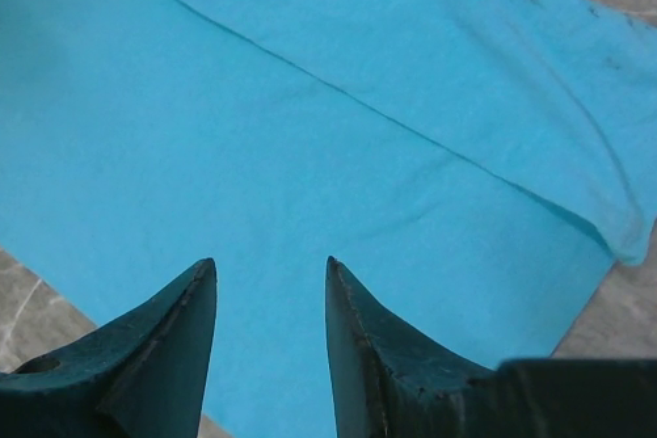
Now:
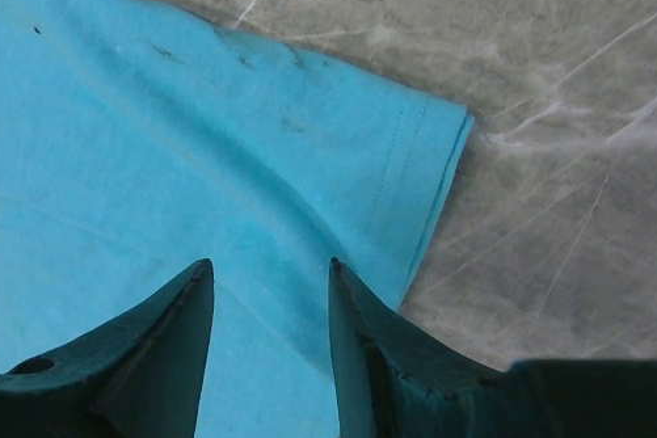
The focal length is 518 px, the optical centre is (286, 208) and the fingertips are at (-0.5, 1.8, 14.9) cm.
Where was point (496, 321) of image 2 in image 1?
out of view
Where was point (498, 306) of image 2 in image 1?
out of view
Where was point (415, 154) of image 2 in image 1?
out of view
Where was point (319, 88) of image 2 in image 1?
[641, 41]
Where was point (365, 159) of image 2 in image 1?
out of view
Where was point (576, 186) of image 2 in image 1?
out of view
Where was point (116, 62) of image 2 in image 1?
out of view
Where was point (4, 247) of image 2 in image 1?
[310, 126]
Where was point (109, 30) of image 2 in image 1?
out of view
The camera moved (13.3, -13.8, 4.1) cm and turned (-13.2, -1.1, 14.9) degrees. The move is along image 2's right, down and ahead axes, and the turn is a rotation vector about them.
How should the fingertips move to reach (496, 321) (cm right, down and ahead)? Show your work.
In image 1: out of view, so can't triangulate
Depth ≈ 19.4 cm
Right of the camera = (x - centre x) × depth / focal length = (496 - 286) × 19.4 / 518 = 7.9 cm
Down from the camera = (y - centre y) × depth / focal length = (321 - 208) × 19.4 / 518 = 4.2 cm
Offset = (right, down, depth) - fingertips = (7.9, 4.2, 19.4) - (-0.5, 1.8, 14.9) = (8.4, 2.4, 4.5) cm
Between the fingers? no
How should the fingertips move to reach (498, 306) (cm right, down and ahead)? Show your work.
In image 1: out of view, so can't triangulate
Depth ≈ 19.2 cm
Right of the camera = (x - centre x) × depth / focal length = (498 - 286) × 19.2 / 518 = 7.9 cm
Down from the camera = (y - centre y) × depth / focal length = (306 - 208) × 19.2 / 518 = 3.6 cm
Offset = (right, down, depth) - fingertips = (7.9, 3.6, 19.2) - (-0.5, 1.8, 14.9) = (8.4, 1.8, 4.3) cm
Between the fingers? no
